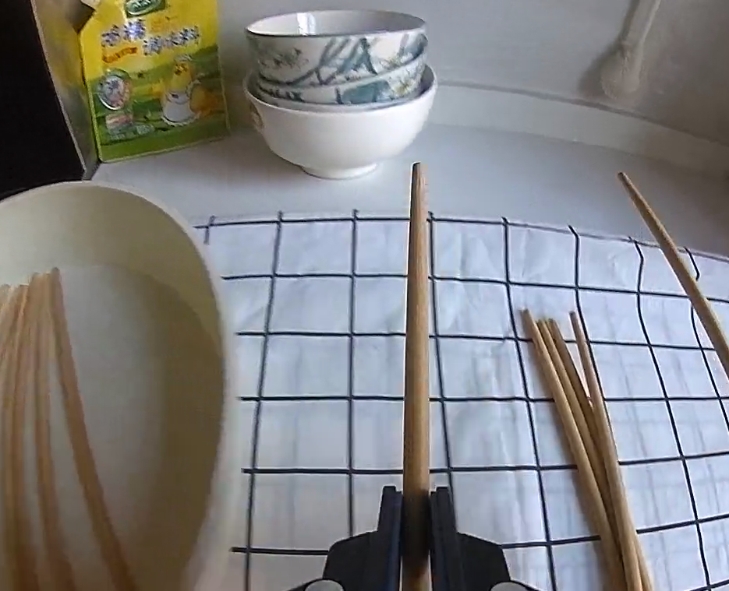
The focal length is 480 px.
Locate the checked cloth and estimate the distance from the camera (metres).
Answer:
[323, 342], 0.259 metres

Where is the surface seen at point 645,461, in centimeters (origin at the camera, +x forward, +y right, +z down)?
(21.6, 15.3, 8.6)

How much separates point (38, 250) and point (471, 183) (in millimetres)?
315

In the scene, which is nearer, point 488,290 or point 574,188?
point 488,290

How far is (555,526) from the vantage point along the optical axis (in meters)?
0.195

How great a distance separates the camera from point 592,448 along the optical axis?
21.5 cm

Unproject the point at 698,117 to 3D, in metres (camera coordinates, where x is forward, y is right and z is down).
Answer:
(0.386, 0.335, -0.205)

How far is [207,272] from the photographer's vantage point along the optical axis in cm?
18.3

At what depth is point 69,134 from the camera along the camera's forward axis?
332 mm

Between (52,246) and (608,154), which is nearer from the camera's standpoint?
(52,246)

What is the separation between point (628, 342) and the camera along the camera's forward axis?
266mm

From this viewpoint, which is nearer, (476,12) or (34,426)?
(34,426)

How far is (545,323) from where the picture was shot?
27.0cm

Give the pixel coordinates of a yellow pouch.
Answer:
(151, 61)

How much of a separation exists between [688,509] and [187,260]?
0.944 feet

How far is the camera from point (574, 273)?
0.935ft

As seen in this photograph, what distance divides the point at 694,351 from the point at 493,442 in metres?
0.167

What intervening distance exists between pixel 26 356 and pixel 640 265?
0.381 metres

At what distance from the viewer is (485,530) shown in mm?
193
